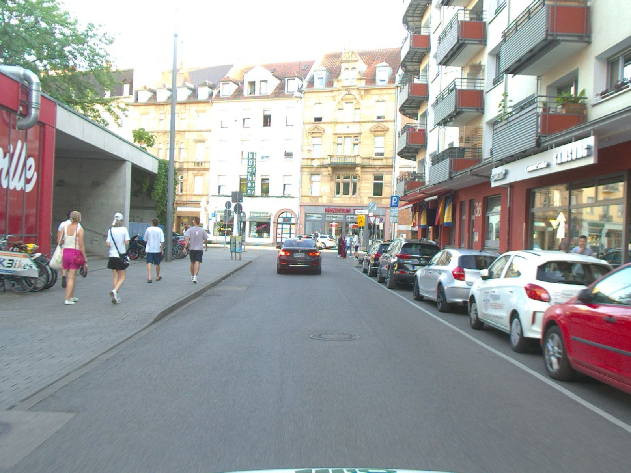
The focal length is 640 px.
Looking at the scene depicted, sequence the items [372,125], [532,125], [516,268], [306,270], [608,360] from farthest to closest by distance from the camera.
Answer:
[372,125]
[306,270]
[532,125]
[516,268]
[608,360]

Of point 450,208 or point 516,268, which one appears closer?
point 516,268

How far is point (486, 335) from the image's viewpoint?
1115cm

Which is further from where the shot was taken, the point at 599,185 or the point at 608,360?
the point at 599,185

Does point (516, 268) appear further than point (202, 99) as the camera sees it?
No

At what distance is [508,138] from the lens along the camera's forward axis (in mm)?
19675

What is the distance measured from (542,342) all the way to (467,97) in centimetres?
2025

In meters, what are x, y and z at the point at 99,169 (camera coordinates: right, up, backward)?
(-9.53, 2.80, -27.98)

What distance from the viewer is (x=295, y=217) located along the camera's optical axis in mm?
71537

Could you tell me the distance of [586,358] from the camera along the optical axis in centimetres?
693

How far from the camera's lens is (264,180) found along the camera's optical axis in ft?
242

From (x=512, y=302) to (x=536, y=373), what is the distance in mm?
2153

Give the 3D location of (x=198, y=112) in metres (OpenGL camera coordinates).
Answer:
(-14.01, 14.25, -76.33)

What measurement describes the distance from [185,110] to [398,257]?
6153 centimetres

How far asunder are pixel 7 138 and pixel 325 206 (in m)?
54.3

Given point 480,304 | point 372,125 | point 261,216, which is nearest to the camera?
point 480,304

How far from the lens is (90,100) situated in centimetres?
3875

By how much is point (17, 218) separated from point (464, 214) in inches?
809

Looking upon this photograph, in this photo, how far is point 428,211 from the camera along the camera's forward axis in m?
35.0

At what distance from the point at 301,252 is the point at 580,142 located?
12026mm

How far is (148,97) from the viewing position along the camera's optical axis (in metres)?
79.4

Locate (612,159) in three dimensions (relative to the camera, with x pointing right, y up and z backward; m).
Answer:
(7.51, 1.87, -16.14)

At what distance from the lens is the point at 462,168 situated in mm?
27352
